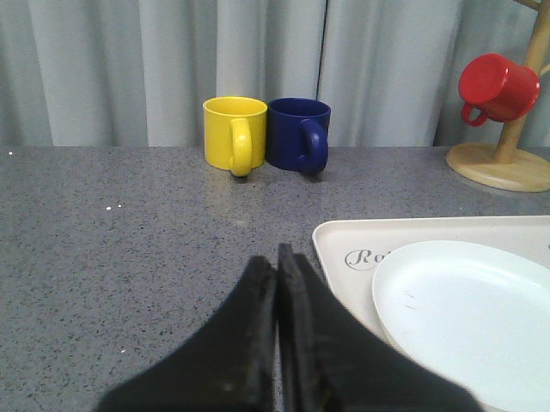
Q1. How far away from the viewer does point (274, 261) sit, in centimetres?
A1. ~40.5 cm

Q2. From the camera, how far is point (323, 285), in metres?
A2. ~0.099 m

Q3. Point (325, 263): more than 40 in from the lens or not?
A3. no

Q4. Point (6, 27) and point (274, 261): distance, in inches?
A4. ~20.0 in

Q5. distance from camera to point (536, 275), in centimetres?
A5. ~37.8 cm

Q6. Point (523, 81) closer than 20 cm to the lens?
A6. no

